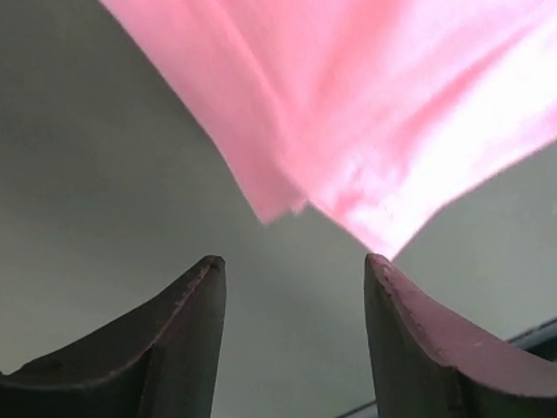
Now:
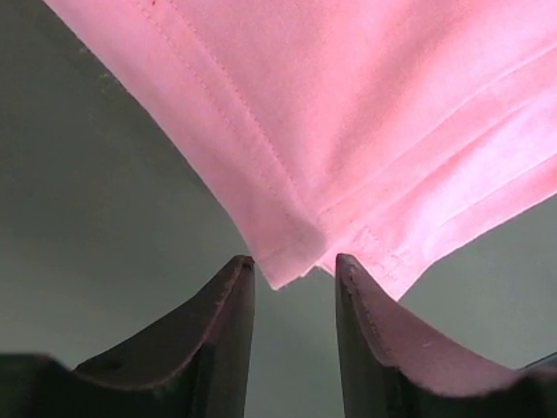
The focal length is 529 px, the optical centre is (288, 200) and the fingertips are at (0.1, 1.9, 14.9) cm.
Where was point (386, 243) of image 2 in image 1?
[389, 181]
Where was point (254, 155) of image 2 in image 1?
[236, 67]
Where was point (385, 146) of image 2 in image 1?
[382, 59]
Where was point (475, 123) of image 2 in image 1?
[484, 35]
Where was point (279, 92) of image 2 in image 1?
out of view
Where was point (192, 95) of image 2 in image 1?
out of view
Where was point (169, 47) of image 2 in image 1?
out of view
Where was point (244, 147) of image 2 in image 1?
[225, 58]
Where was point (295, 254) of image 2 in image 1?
[286, 186]
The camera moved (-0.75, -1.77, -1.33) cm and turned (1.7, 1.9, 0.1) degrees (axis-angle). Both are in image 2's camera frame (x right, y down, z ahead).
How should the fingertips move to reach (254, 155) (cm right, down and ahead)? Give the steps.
In image 1: (236, 67)
Lens distortion: small
Corrected for the turn = (236, 67) rotated by (-1.7, -1.9, -0.1) degrees = (218, 83)
Disparity in y = 83 − 155 = -72 px
Pixels from centre = 83 − 200 = -117 px
Depth = (focal length × move down − pixels from centre × move ahead) ÷ disparity = (529 × (-1.77) − (-117) × (-1.33)) ÷ (-72) = (-936.33 − 155.61) ÷ (-72) = -1091.94 ÷ (-72) = 15.2 cm
Right of the camera = (x − centre x) × depth ÷ focal length = (254 − 288) × 15.2 ÷ 529 = -1.0 cm
Down from the camera = (y − centre y) × depth ÷ focal length = (155 − 200) × 15.2 ÷ 529 = -1.3 cm
From the fingertips = (right, down, depth) − fingertips = (-1.0, -1.3, 15.2) − (0.1, 1.9, 14.9) = (-1.1, -3.2, 0.3) cm
Would the fingertips close on that exact spot? no
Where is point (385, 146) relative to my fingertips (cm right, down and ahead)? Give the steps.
In image 1: (382, 59)
Lens distortion: small
Corrected for the turn = (382, 59) rotated by (-1.7, -1.9, -0.1) degrees = (363, 76)
Disparity in y = 76 − 146 = -70 px
Pixels from centre = 76 − 200 = -124 px
Depth = (focal length × move down − pixels from centre × move ahead) ÷ disparity = (529 × (-1.77) − (-124) × (-1.33)) ÷ (-70) = (-936.33 − 164.92) ÷ (-70) = -1101.25 ÷ (-70) = 15.7 cm
Right of the camera = (x − centre x) × depth ÷ focal length = (385 − 288) × 15.7 ÷ 529 = 2.9 cm
Down from the camera = (y − centre y) × depth ÷ focal length = (146 − 200) × 15.7 ÷ 529 = -1.6 cm
From the fingertips = (right, down, depth) − fingertips = (2.9, -1.6, 15.7) − (0.1, 1.9, 14.9) = (2.8, -3.5, 0.8) cm
Would the fingertips close on that exact spot? no
